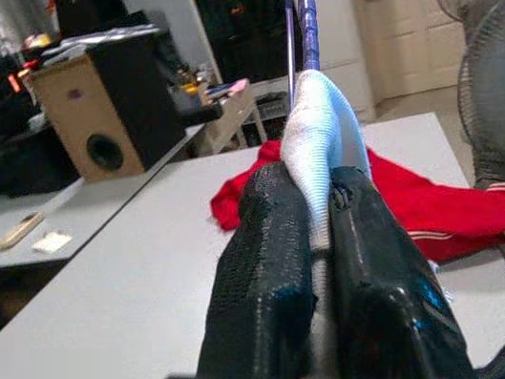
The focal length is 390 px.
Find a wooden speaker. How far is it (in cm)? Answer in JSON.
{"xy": [105, 99], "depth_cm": 94.7}
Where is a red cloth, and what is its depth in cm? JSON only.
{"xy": [451, 221], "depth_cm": 44.1}
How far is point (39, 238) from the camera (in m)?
0.84
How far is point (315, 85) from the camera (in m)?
0.09
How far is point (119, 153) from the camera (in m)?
1.02
